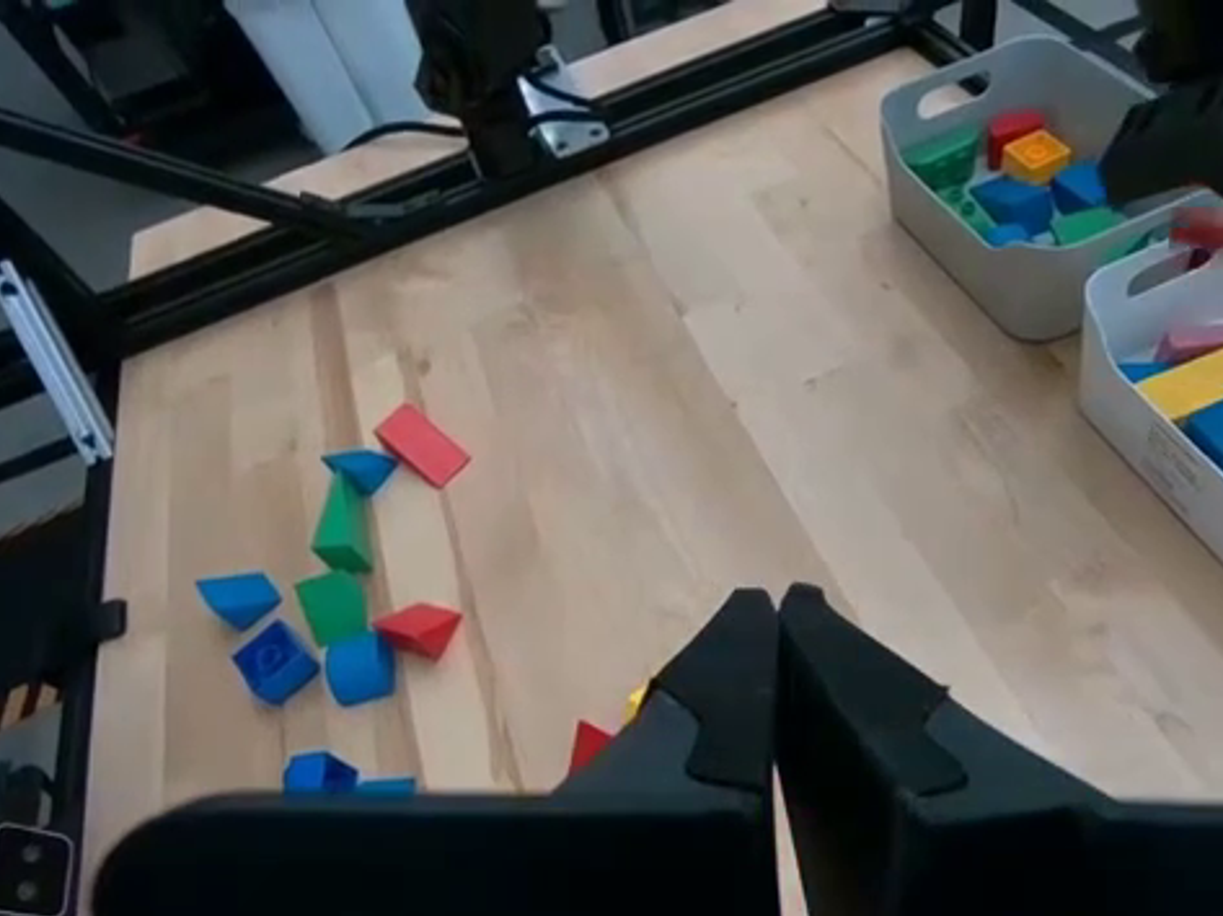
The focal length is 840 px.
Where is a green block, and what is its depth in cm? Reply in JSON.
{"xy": [327, 593], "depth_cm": 47.6}
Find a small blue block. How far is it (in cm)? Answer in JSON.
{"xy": [275, 663], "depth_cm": 45.8}
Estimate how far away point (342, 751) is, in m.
0.44
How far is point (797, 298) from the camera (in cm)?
58.4
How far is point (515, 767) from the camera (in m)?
0.42
